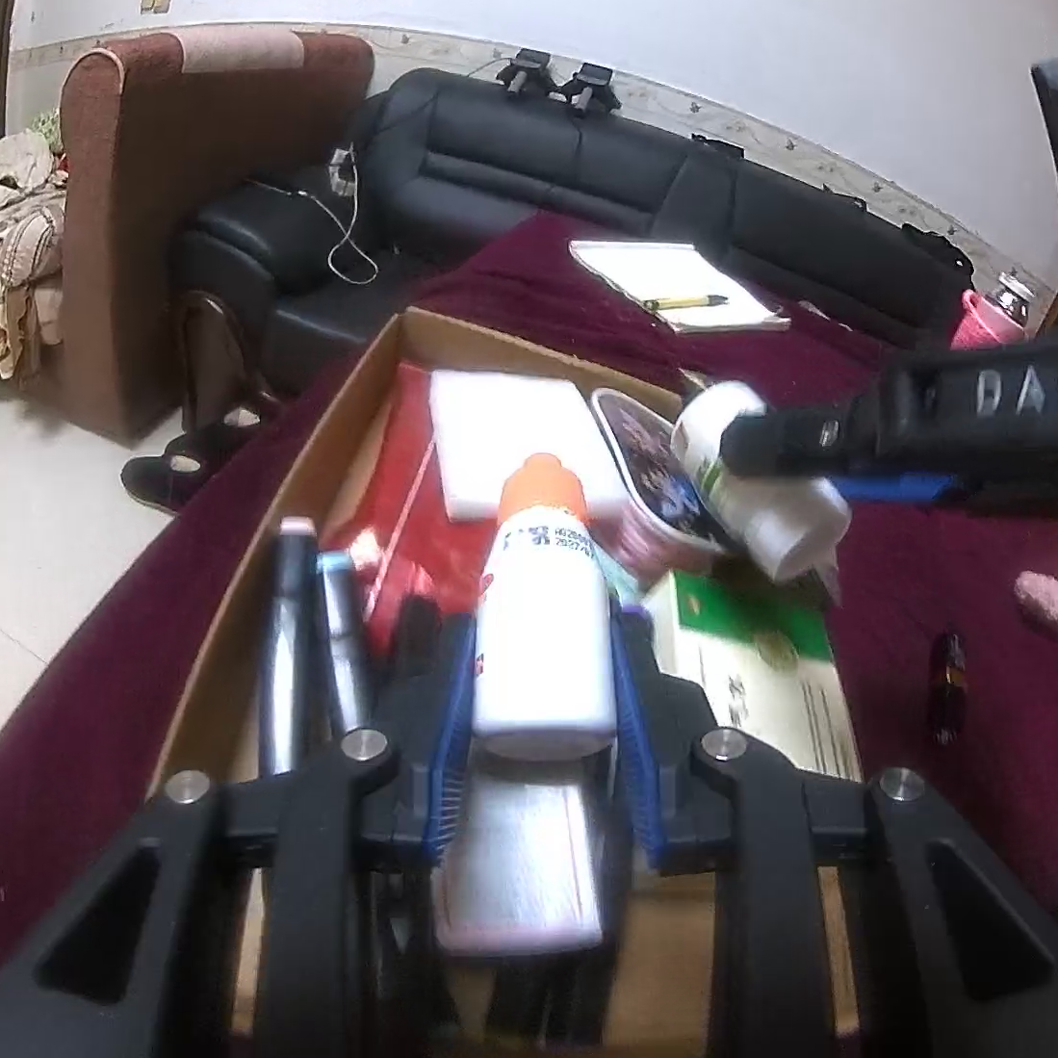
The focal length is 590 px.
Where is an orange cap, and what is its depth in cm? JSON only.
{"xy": [543, 480], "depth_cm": 13.4}
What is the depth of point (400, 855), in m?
0.064
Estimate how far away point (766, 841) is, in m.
0.057
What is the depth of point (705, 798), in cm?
7.0
